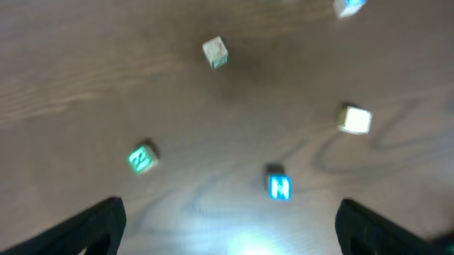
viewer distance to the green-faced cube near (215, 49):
349 mm
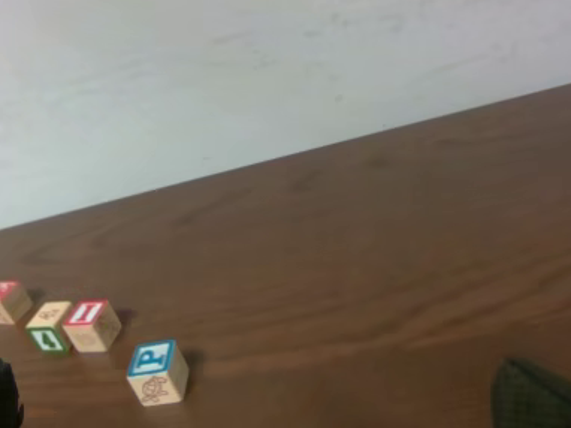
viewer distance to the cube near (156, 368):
318 mm
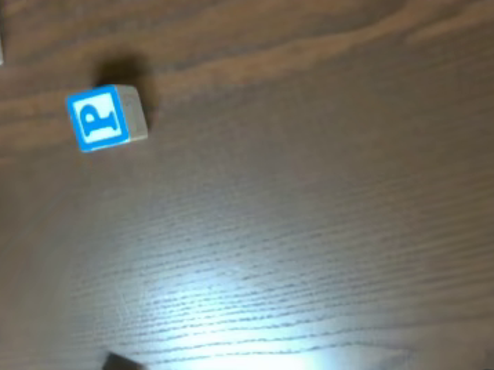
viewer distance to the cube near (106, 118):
235 mm
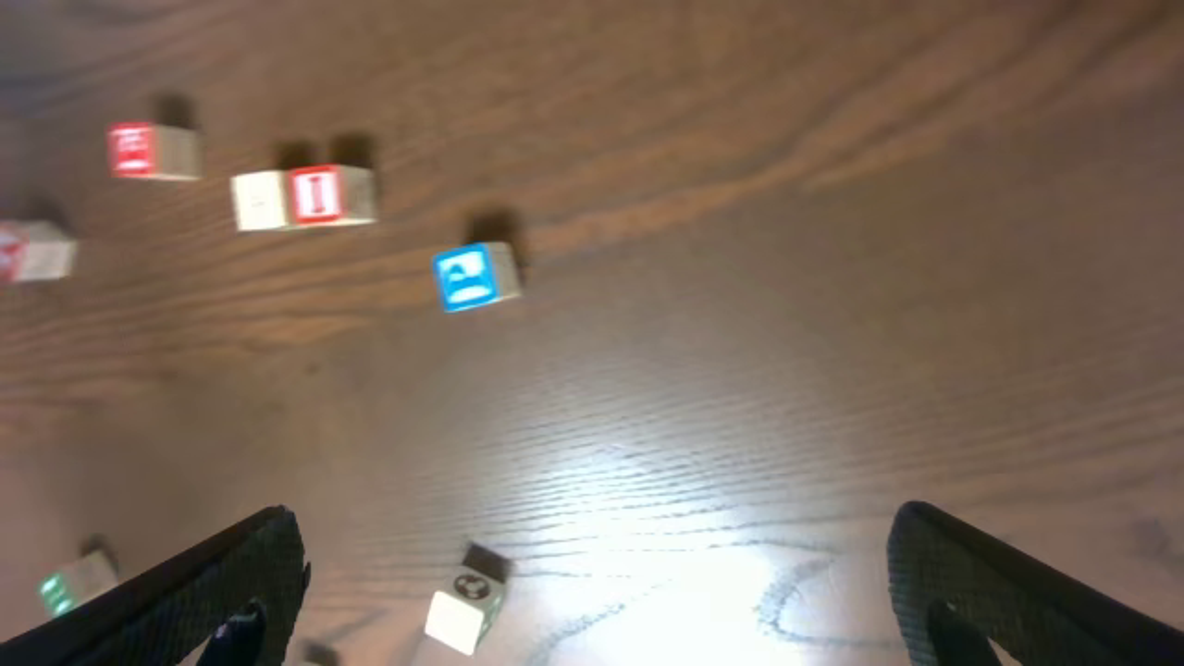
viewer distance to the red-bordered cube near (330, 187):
315 mm
